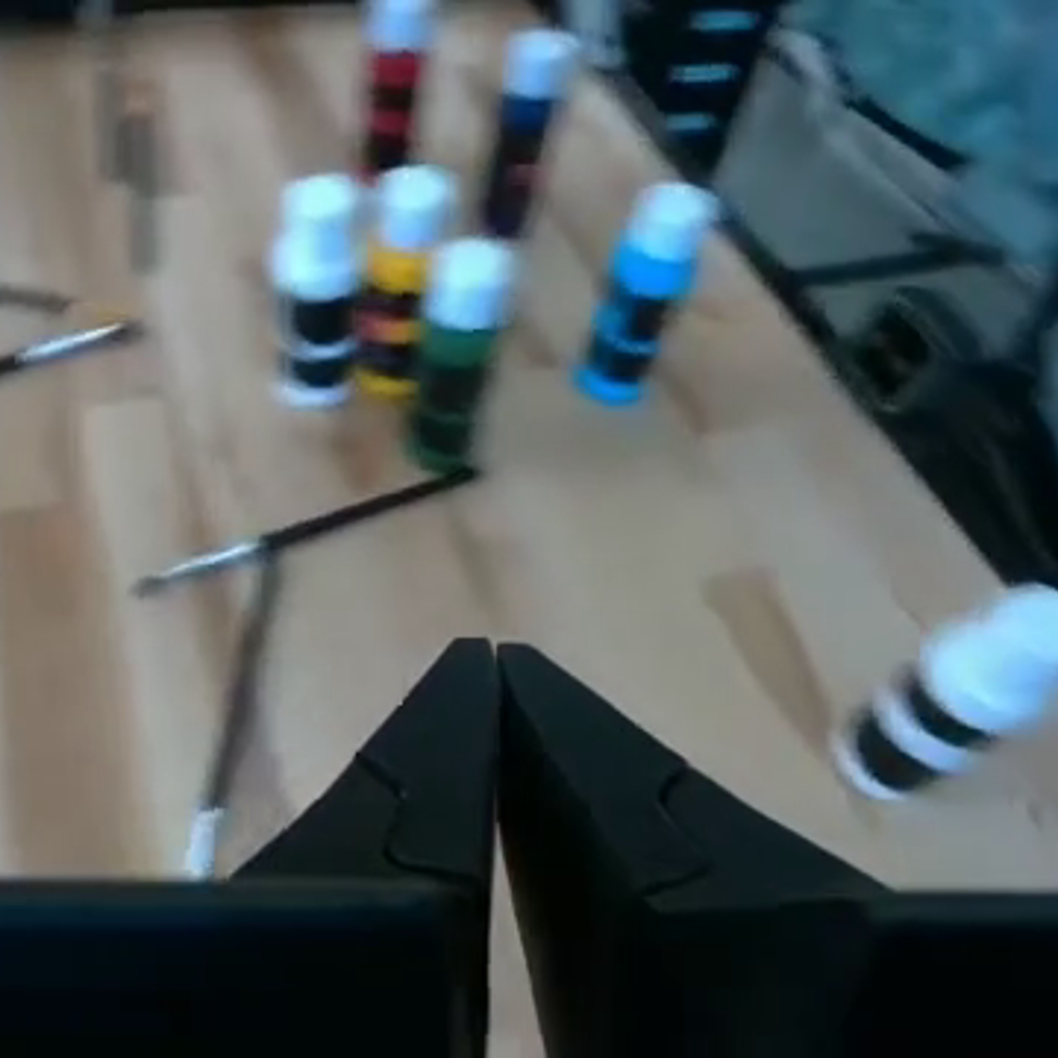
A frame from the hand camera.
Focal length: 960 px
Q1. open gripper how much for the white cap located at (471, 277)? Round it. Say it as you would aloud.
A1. Three centimetres.

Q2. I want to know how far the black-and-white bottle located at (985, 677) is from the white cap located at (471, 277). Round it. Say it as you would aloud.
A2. Twenty-one centimetres.

